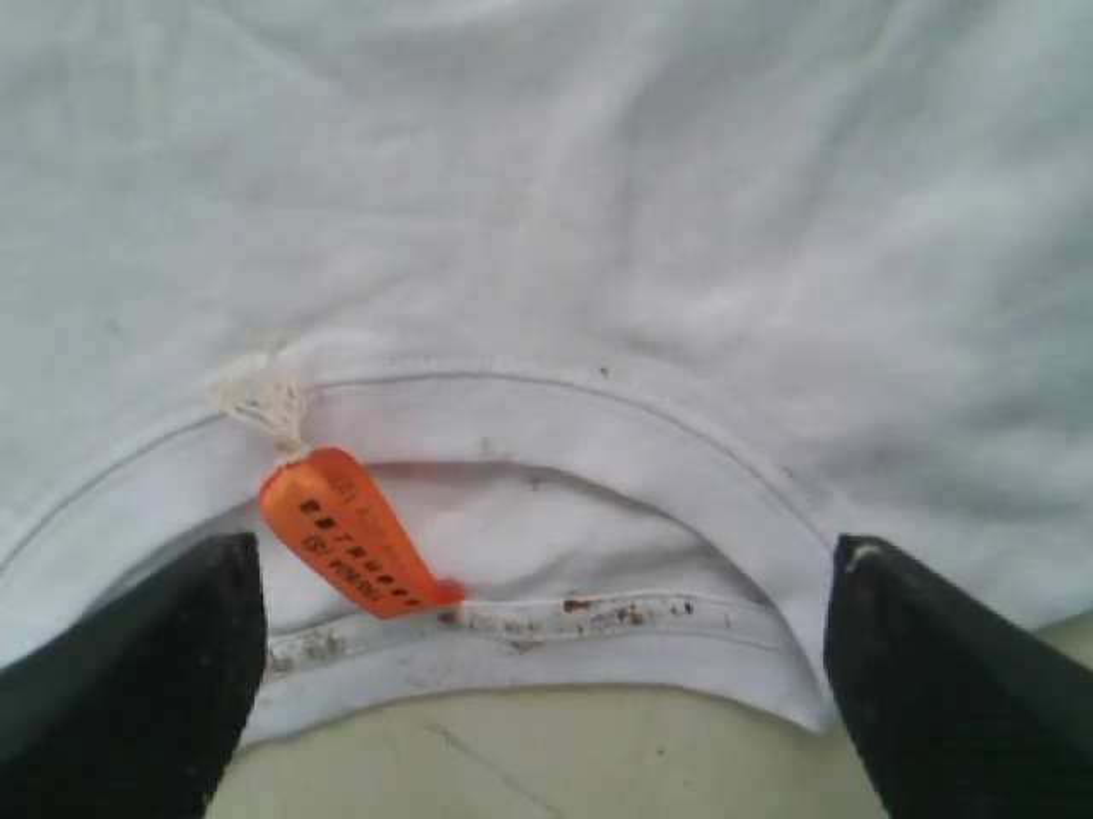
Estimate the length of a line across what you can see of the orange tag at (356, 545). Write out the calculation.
Physical size: about 1.7 cm
Edge pixels: (321, 574), (393, 516)
Size in the image = sqrt((393 - 321)^2 + (574 - 516)^2) = 92 px
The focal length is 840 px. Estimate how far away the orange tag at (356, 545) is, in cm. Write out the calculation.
Distance from the camera = focal length * physical size / size in the image = 840 * 1.7 / 92 = 15.5 cm
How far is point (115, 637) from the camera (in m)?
0.087
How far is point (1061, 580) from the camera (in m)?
0.180
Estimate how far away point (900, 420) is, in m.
0.167
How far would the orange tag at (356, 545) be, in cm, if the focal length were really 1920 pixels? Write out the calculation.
Distance from the camera = focal length * physical size / size in the image = 1920 * 1.7 / 92 = 35.5 cm
